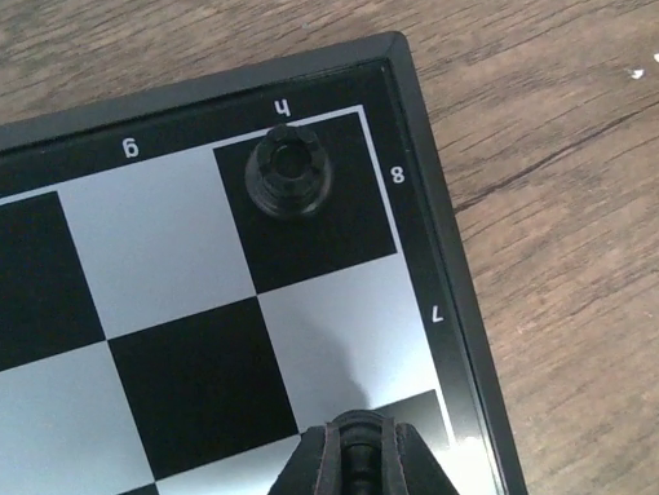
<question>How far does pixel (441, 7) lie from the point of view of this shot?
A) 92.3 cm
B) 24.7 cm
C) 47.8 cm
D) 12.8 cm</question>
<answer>D</answer>
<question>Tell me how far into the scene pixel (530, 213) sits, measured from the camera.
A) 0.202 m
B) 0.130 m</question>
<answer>B</answer>
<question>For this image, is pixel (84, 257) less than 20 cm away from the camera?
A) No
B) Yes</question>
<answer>B</answer>
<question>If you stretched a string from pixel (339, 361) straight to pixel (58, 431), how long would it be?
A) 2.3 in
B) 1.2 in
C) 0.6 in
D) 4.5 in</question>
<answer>A</answer>
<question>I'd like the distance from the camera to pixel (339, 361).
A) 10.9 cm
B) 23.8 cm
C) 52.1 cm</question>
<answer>A</answer>
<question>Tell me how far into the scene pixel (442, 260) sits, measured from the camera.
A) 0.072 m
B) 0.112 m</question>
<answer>B</answer>
